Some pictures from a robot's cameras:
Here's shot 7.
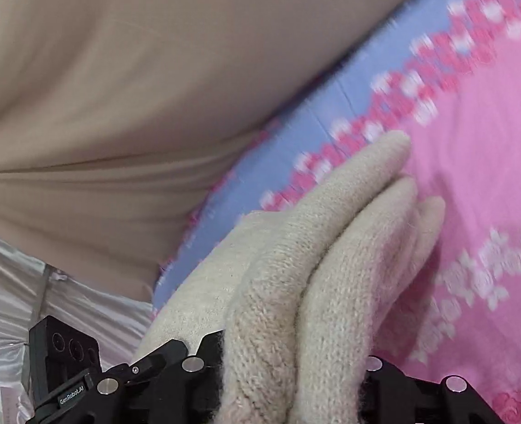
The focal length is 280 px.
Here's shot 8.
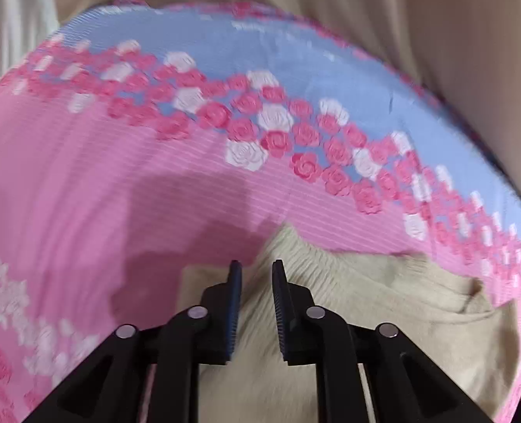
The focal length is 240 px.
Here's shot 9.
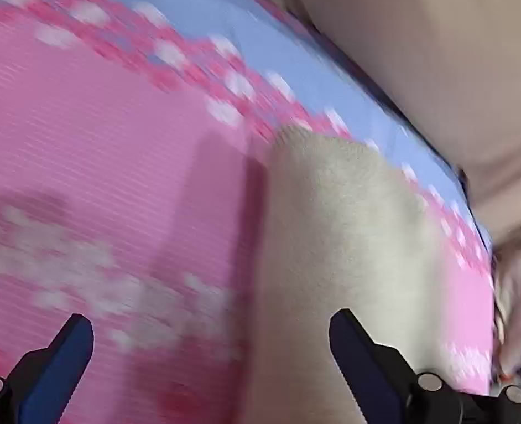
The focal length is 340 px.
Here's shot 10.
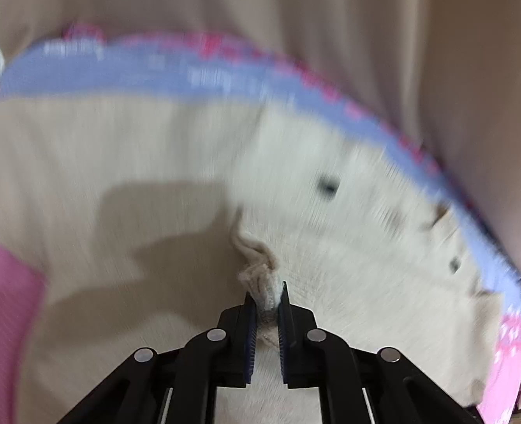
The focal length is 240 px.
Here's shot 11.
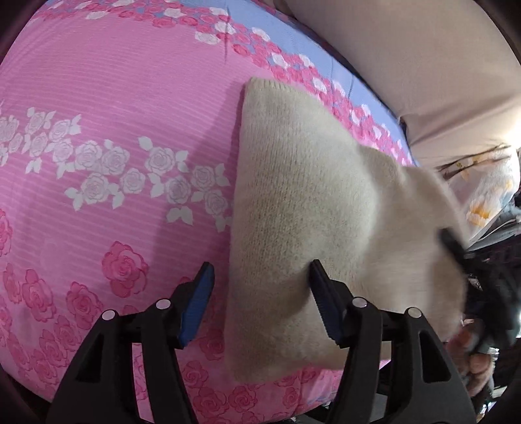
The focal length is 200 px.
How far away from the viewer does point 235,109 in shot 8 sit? 21.4 cm.
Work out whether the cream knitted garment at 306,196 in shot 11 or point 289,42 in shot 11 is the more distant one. Point 289,42 in shot 11.
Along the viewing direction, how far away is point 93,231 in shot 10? 14.1 cm.
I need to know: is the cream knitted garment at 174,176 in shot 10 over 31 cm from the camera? No.
